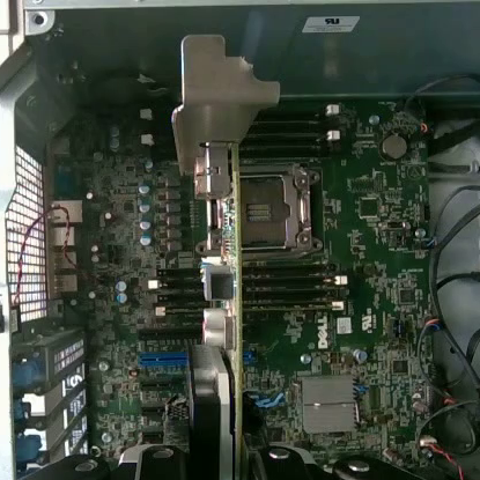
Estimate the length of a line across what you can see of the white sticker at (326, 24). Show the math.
True size ≈ 3.1 cm
Edges: (304, 24), (356, 24)
Size in the image = 356 − 304 = 52 px
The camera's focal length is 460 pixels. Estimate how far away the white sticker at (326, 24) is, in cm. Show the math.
Depth = focal length × true size ÷ size in the image = 460 × 3.1 ÷ 52 = 27.4 cm
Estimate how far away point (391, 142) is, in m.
0.368
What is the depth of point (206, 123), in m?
0.129
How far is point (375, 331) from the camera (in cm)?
37.4
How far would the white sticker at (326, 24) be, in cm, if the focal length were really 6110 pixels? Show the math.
Depth = focal length × true size ÷ size in the image = 6110 × 3.1 ÷ 52 = 364.2 cm
